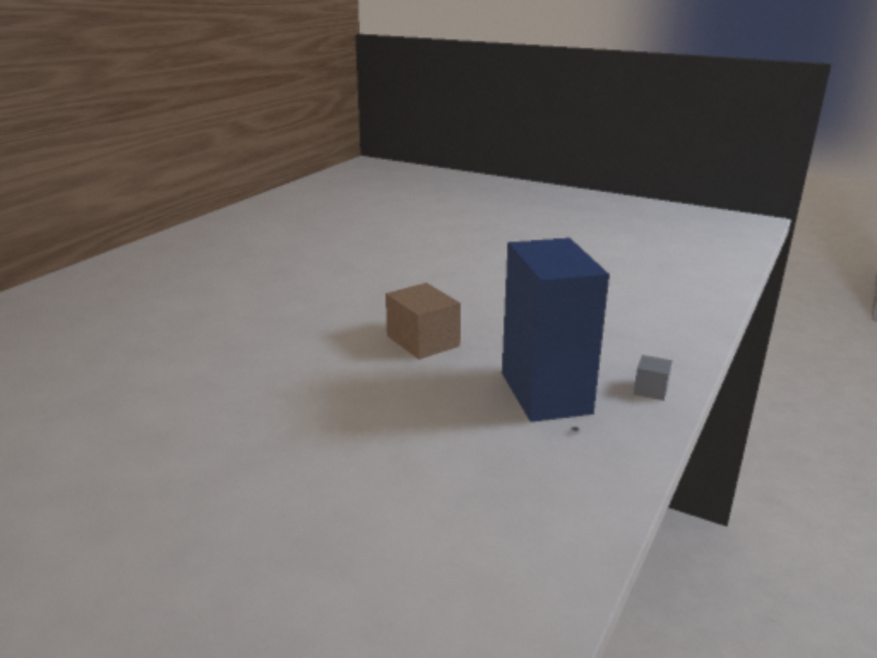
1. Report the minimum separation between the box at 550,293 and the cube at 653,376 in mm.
65
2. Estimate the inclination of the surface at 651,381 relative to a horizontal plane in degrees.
89
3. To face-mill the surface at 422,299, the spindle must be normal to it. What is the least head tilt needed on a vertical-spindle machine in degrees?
0
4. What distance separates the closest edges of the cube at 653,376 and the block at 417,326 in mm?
240
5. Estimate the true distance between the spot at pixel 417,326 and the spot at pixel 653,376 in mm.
301
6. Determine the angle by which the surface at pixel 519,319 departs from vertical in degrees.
0
